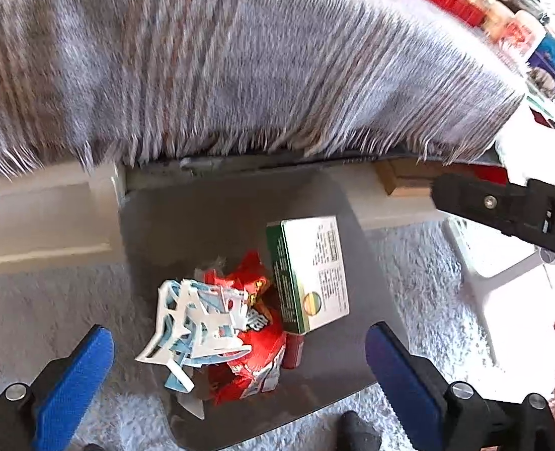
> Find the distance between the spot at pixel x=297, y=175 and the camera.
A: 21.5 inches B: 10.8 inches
B
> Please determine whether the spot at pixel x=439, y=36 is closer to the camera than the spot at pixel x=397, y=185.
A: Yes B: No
A
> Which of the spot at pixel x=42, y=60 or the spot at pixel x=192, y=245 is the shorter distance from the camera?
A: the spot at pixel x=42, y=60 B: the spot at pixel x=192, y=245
A
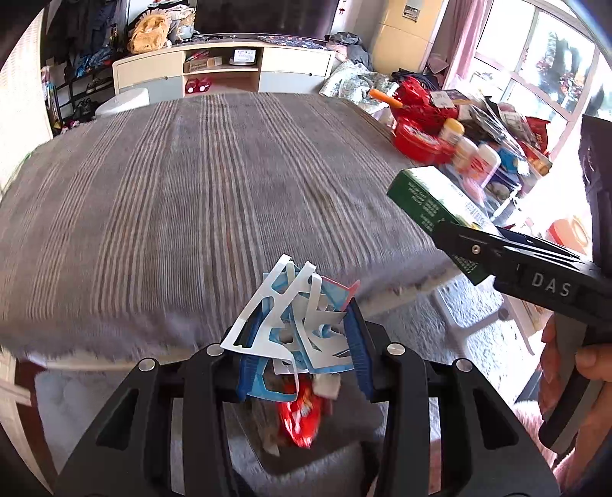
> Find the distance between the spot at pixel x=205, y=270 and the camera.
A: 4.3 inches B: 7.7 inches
B
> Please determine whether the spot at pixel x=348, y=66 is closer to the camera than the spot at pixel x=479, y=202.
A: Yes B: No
B
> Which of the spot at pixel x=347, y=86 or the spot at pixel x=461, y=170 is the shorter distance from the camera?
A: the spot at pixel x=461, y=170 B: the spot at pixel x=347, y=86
A
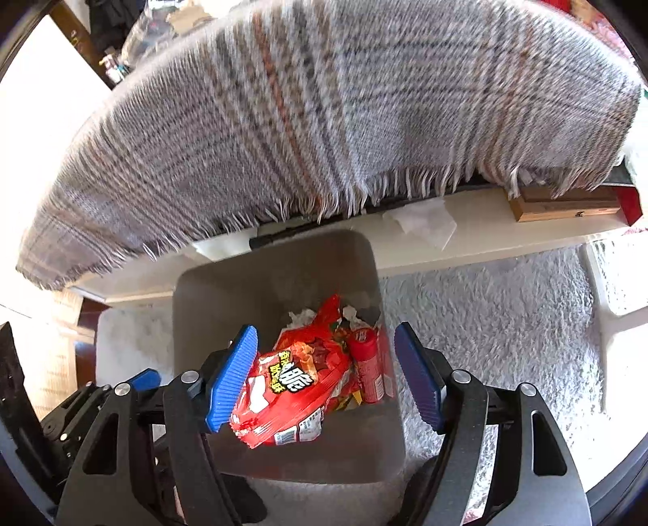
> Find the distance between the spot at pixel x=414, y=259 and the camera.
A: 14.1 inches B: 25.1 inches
A
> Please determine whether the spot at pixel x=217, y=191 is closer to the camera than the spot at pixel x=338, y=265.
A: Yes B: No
A
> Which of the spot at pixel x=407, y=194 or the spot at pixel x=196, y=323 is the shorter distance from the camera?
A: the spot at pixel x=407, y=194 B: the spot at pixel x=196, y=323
A
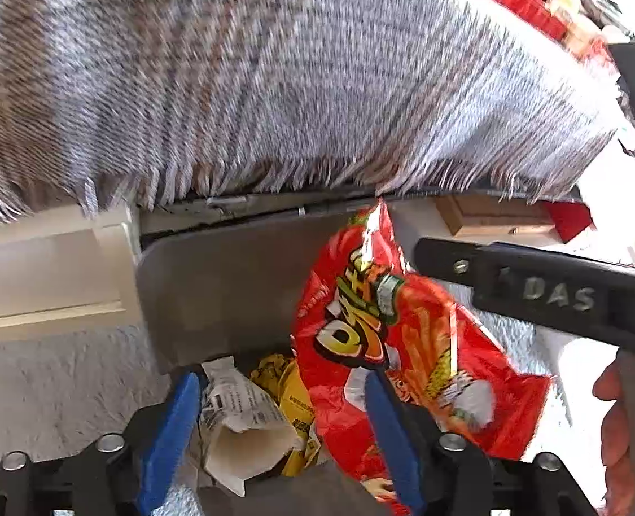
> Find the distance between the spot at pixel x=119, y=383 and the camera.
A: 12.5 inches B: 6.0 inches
A
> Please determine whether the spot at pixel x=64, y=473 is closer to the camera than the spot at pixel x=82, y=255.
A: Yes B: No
A
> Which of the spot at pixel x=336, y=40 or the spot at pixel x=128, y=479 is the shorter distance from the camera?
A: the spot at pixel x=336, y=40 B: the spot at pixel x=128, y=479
B
